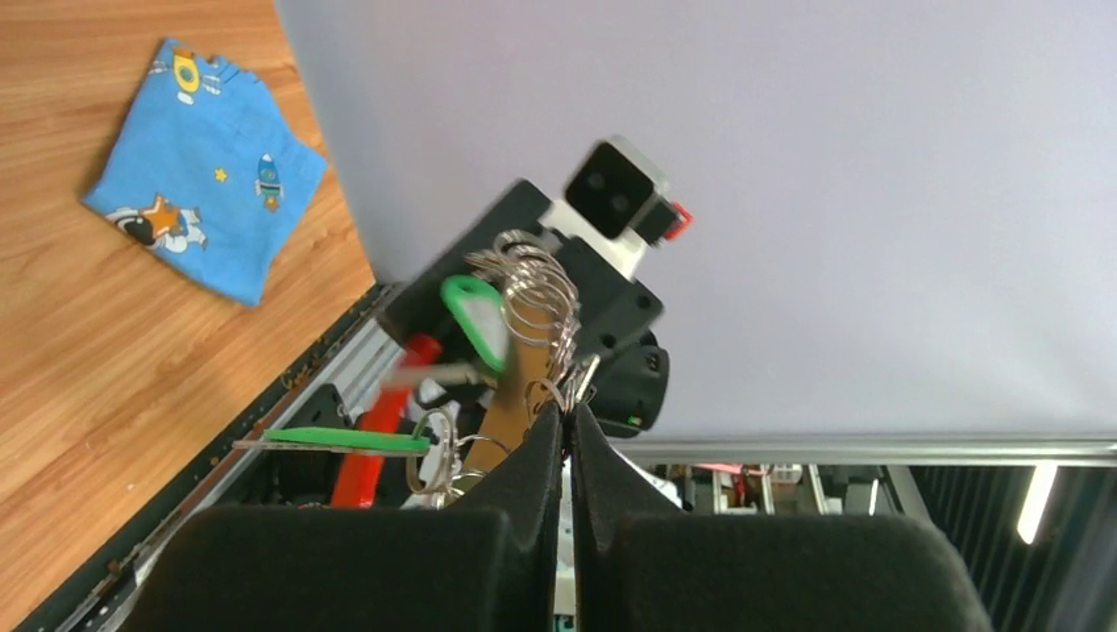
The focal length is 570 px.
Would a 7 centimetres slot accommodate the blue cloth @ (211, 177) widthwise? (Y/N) N
